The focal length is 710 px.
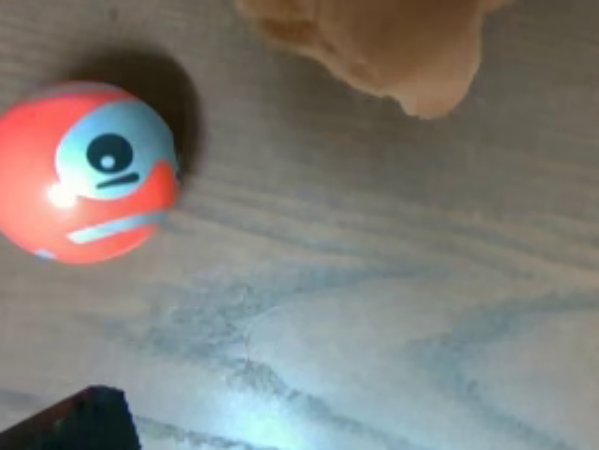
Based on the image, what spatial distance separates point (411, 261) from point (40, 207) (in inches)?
5.08

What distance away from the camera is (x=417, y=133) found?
0.894 ft

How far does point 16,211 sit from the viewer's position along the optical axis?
0.235 metres

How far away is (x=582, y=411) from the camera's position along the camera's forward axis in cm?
27.6

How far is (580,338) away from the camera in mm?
273

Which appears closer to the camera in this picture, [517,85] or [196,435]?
[517,85]

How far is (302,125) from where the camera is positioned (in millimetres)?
276

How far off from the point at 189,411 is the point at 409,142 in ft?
0.435

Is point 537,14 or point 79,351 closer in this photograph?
point 537,14

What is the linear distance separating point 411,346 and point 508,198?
0.070 meters

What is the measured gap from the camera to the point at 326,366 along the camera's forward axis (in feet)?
0.928

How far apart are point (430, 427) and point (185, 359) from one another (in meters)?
0.098

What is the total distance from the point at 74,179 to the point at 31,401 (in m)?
0.107

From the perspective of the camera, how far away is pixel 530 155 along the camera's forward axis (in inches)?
10.58

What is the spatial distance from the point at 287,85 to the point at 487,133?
8.0cm

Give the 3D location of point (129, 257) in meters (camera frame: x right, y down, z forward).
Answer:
(-0.061, 0.012, 0.286)

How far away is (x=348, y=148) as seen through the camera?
0.903 ft

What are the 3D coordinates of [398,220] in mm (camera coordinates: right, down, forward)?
(39, -2, 276)

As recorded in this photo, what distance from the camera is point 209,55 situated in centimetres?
27.7

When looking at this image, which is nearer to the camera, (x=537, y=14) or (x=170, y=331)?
(x=537, y=14)

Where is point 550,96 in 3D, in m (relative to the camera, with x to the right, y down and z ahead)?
(0.099, -0.051, 0.266)
